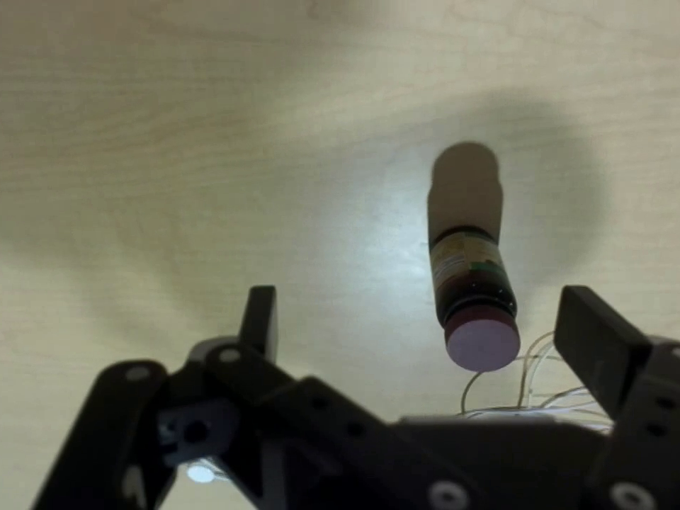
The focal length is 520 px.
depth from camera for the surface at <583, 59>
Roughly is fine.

30 cm.

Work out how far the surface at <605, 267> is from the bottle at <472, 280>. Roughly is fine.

13 cm.

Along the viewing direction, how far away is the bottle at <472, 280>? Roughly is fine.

31 cm.

